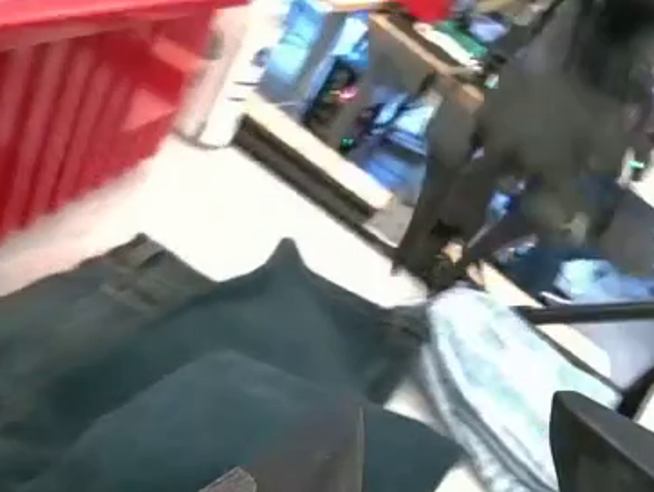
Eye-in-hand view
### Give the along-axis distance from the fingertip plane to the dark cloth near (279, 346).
In the pointing direction, the distance still to close between the jaws and the dark cloth near (279, 346) is 0.398 metres.

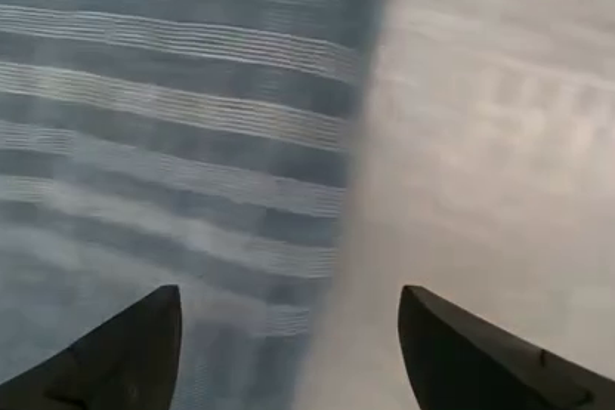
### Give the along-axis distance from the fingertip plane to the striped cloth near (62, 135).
In the pointing direction, the distance still to close between the jaws and the striped cloth near (62, 135) is 0.068 metres.

